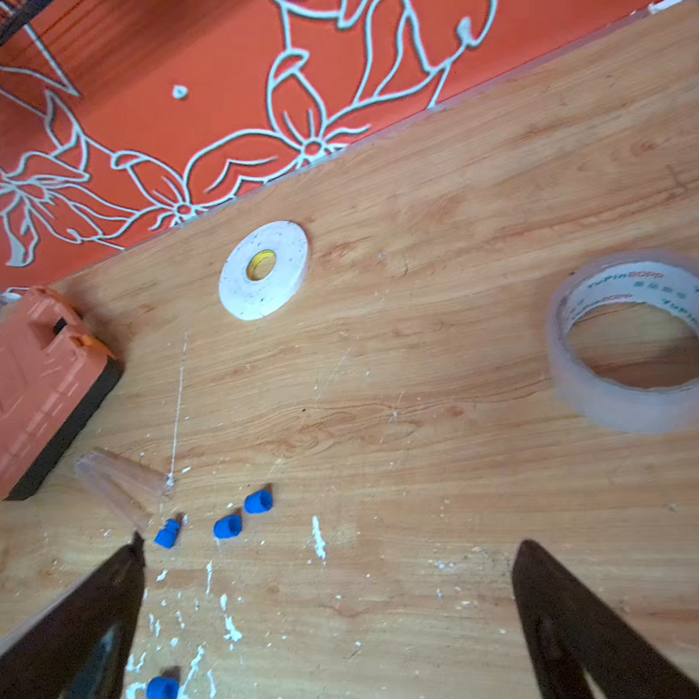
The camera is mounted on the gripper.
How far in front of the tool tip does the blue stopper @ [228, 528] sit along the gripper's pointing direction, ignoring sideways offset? 15.8 centimetres.
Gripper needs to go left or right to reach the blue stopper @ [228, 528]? Left.
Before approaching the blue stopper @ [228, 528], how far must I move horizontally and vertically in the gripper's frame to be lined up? Left by 8.5 centimetres, down by 18.1 centimetres.
